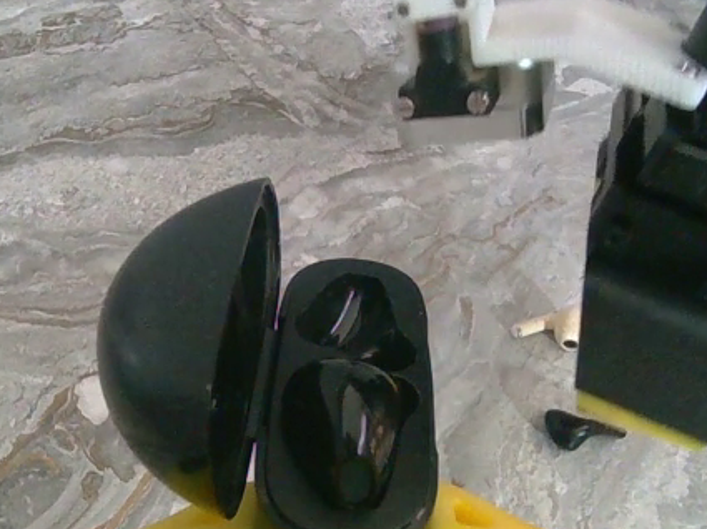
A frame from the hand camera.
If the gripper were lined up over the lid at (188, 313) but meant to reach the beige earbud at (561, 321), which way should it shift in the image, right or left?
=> Right
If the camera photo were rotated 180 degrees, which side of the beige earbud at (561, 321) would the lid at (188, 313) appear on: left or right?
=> Right
